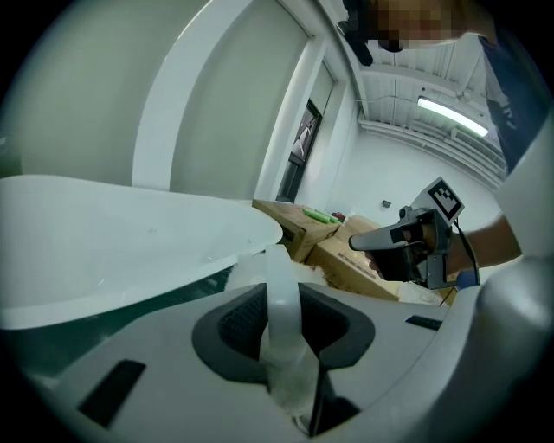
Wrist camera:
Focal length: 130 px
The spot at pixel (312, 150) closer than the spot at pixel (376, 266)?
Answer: No
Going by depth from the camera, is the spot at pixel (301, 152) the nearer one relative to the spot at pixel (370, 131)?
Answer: Yes
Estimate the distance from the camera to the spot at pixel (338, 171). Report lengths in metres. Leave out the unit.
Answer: 2.29
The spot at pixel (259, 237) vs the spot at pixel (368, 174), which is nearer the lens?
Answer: spot at pixel (259, 237)
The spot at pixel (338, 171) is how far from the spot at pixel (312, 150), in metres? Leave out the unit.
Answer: 0.87
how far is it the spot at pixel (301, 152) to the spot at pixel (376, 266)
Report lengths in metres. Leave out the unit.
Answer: 1.97
